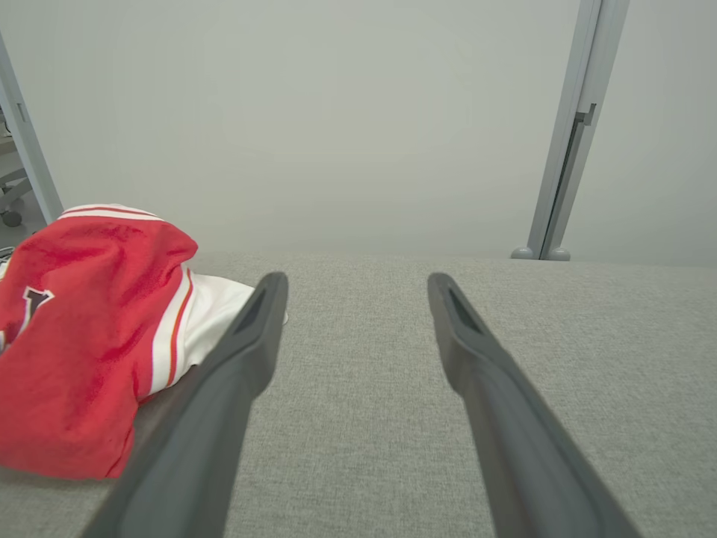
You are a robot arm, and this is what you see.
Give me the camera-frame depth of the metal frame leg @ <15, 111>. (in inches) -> 26.9 inches
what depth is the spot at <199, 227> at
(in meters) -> 0.754 meters
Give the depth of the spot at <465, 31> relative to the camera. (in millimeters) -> 525 millimeters
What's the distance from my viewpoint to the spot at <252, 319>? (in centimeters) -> 8.9 centimeters
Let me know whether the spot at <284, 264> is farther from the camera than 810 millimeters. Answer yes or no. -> no
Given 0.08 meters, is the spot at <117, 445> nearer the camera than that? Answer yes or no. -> no
